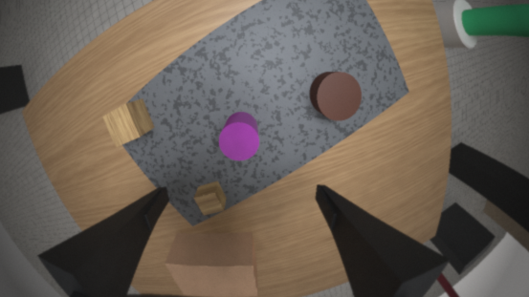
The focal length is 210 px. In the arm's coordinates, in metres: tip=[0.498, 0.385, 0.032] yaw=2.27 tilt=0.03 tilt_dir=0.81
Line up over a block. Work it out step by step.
Block: pixel (210, 198)
Spot straight below the gripper: (243, 159)
Gap right in the picture: about -0.043 m
Gap up in the picture: about -0.063 m
Picture right, in the arm's axes = (cos(yaw), sin(yaw)) = (cos(2.27), sin(2.27)) = (-0.644, 0.765)
Picture up, in the arm's axes = (-sin(yaw), cos(yaw)) = (-0.765, -0.644)
Move = gap right * picture right + gap up * picture up = -0.043 * (-0.644, 0.765) + (-0.063) * (-0.765, -0.644) = (0.076, 0.008) m
New position = tip + move = (0.498, 0.385) + (0.076, 0.008) = (0.574, 0.393) m
Length of the move = sqrt(0.076^2 + 0.008^2) = 0.076 m
Lined up before moving (within 0.02 m)? 0.076 >= 0.02, so no
